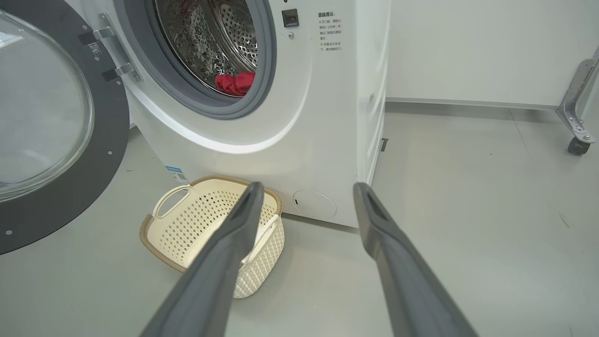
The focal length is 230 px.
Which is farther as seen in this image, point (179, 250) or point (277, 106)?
point (179, 250)

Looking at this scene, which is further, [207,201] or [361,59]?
[207,201]

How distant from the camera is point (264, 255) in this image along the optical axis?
46.1 cm

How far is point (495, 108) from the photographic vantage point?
2.889 ft

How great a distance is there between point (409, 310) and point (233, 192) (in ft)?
1.910

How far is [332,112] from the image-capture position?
366 millimetres

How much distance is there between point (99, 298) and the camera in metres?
0.541

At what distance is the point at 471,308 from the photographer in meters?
0.407

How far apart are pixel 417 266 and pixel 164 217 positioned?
600mm

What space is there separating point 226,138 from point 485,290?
625 millimetres

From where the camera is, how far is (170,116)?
54.8 centimetres

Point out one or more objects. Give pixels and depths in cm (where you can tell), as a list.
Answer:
- basket (186, 224): 59.5 cm
- caster (578, 145)
- washing machine (328, 117): 37.6 cm

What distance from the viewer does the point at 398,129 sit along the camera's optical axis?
87.8cm

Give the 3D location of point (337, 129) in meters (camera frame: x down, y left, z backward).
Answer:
(-0.093, -0.064, -0.384)

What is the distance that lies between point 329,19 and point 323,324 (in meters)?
0.499

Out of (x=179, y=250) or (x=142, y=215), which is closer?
(x=179, y=250)

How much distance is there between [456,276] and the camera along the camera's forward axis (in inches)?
17.88

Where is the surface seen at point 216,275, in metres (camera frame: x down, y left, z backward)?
(0.027, 0.024, -0.066)
